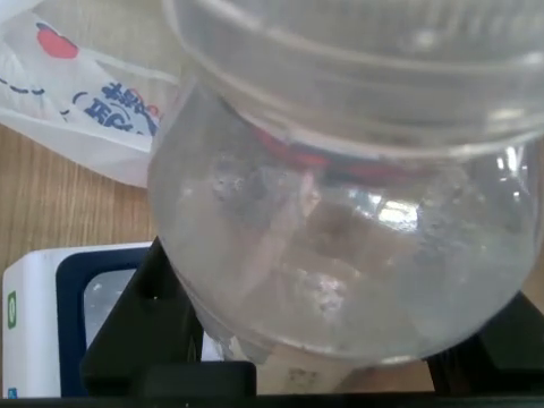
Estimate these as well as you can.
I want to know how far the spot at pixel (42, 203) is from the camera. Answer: I'd estimate 23.6 cm.
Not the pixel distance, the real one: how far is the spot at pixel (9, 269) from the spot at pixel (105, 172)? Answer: The distance is about 7.3 cm.
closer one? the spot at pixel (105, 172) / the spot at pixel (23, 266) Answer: The spot at pixel (23, 266) is nearer.
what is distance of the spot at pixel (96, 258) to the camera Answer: Somewhere near 18.6 cm.
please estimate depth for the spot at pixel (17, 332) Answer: Looks like 17.6 cm.
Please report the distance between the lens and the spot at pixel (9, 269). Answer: I'd say 19.4 cm.
